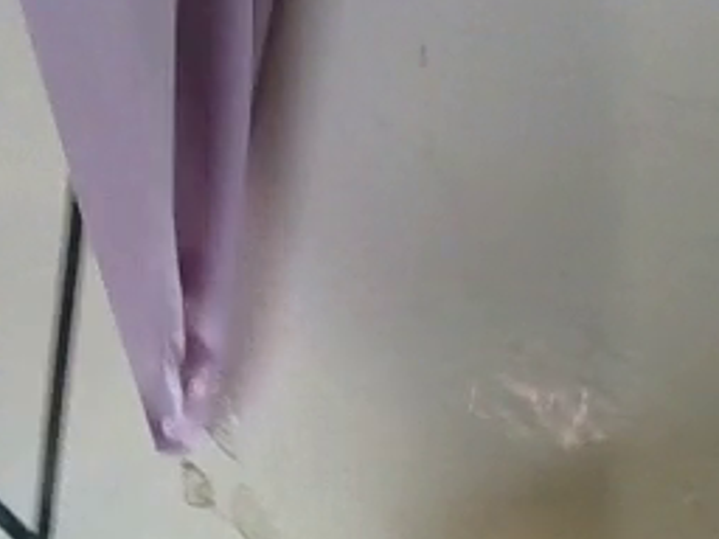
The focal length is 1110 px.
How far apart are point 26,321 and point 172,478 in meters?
0.031

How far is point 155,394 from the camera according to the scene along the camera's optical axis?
116 millimetres

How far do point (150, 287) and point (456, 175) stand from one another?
1.59 inches

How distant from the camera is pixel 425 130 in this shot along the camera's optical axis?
0.090 m

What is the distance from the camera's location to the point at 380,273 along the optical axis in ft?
0.314

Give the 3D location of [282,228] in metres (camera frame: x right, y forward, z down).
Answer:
(-0.007, 0.103, -0.004)

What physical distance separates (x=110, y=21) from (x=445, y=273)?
1.90 inches

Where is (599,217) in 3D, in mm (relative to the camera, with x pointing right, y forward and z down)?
(17, 81, -4)

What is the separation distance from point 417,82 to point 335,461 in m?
0.036

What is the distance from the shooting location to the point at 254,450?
110 mm

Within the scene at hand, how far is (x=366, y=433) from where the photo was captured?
0.100 meters

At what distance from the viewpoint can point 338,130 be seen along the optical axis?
9.6 cm

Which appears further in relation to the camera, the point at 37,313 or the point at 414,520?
the point at 37,313

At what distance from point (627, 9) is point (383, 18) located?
0.86 inches

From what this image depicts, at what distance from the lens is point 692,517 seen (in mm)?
79

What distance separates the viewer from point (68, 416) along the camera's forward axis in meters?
0.133

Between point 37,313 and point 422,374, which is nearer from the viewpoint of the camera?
point 422,374

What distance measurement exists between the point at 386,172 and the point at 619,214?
0.071 feet

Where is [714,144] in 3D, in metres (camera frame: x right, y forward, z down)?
(0.023, 0.074, -0.008)

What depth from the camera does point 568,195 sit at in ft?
0.269
